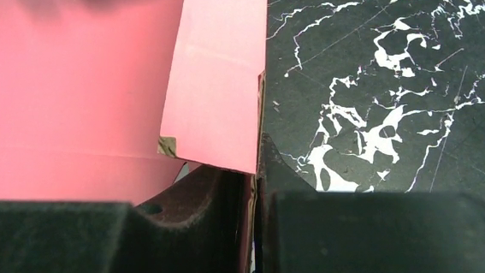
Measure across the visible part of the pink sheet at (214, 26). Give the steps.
Actual span ≈ 2.2 cm
Edge pixels: (180, 24), (265, 31)
Span in pixels = √((265 - 180)² + (31 - 24)²) = 85 px
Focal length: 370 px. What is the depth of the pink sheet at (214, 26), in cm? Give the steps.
Distance = focal length × actual span / span in pixels = 370 × 2.2 / 85 = 9.6 cm
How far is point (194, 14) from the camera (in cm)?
9.9
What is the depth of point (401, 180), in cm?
17.4
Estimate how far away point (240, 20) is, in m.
0.101
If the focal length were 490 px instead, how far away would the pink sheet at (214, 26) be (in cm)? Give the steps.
Distance = focal length × actual span / span in pixels = 490 × 2.2 / 85 = 12.7 cm
